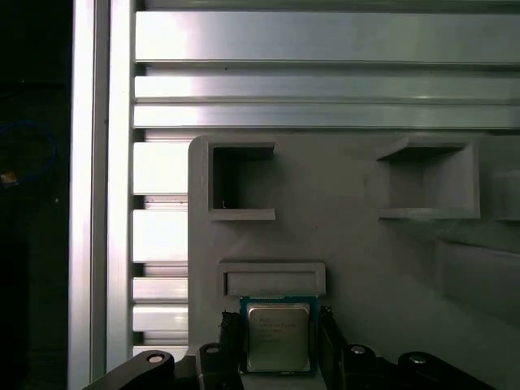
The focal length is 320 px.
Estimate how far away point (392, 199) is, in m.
0.184
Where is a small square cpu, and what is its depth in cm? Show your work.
Position in the image: (280, 322)
Edge pixels: (278, 297), (278, 373)
Size in the image = 373 − 297 = 76 px
True size ≈ 3.4 cm
Depth = focal length × true size ÷ size in the image = 320 × 3.4 ÷ 76 = 14.3 cm
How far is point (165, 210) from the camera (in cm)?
19.0
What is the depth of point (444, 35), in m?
0.194
